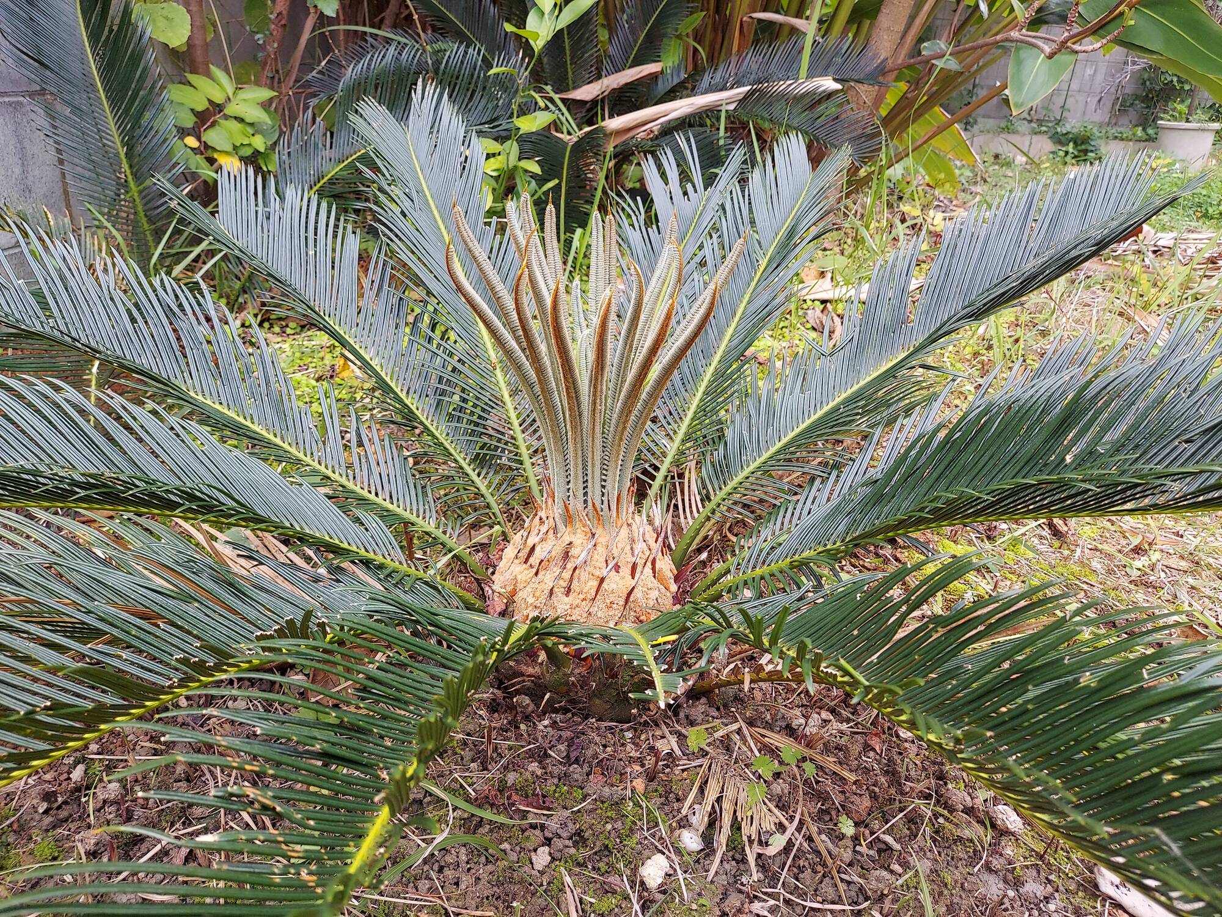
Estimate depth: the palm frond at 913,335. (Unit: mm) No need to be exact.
979
